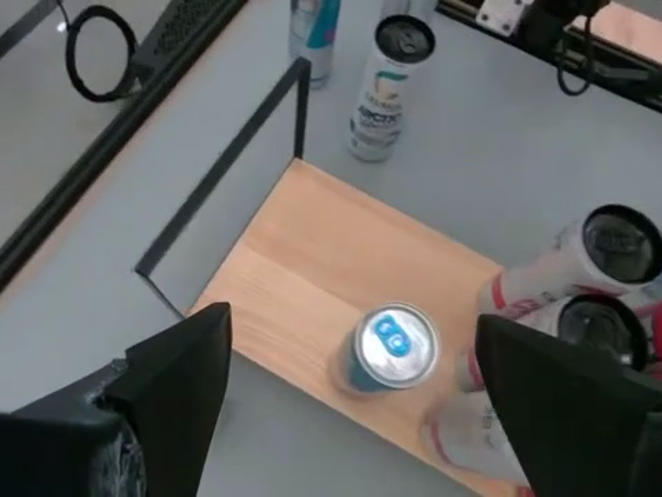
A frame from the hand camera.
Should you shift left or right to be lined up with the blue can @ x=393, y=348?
Pretty sure it's right.
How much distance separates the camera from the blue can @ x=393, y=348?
It's roughly 0.261 meters from the lens.
